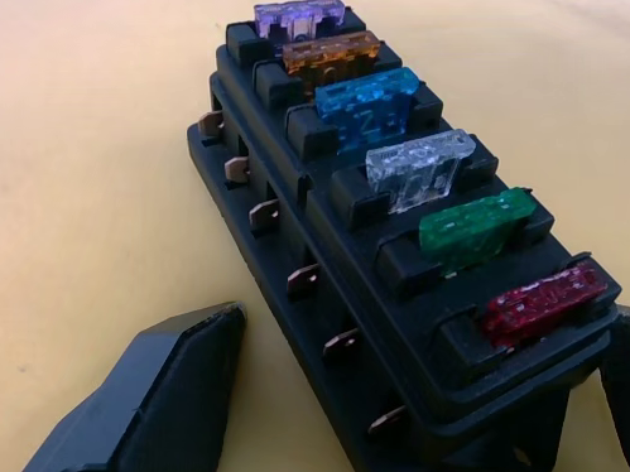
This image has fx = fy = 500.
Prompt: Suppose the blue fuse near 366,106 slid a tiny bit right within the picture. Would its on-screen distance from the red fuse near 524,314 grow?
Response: No

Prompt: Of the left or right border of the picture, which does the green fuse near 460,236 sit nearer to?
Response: Right

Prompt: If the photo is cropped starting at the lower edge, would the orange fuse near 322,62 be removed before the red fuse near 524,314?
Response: No

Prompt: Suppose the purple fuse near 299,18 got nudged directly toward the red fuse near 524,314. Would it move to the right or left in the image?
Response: Right

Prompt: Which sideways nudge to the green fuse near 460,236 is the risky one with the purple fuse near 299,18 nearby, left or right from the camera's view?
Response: Left

